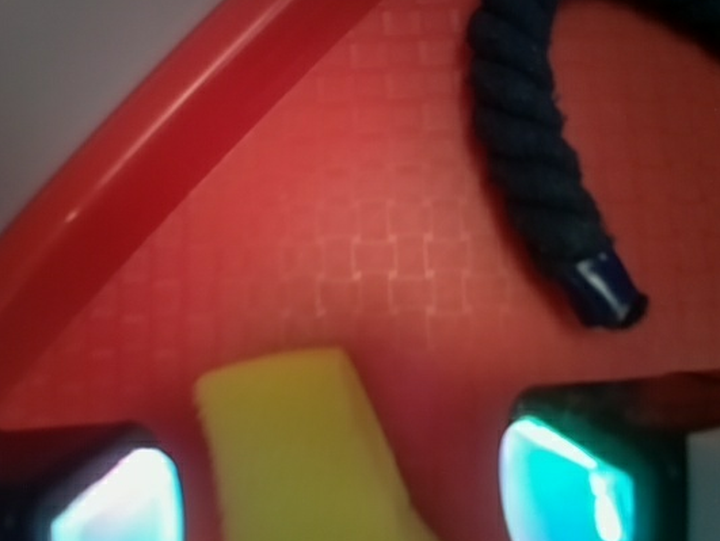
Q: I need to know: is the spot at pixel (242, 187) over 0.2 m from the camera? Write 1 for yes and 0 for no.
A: 0
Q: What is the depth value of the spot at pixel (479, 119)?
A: 0.100 m
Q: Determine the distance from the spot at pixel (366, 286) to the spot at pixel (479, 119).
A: 0.044 m
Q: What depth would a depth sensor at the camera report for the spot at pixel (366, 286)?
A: 0.101 m
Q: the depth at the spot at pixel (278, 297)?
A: 0.100 m
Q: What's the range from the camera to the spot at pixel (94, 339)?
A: 0.099 m
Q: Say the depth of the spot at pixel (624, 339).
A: 0.100 m
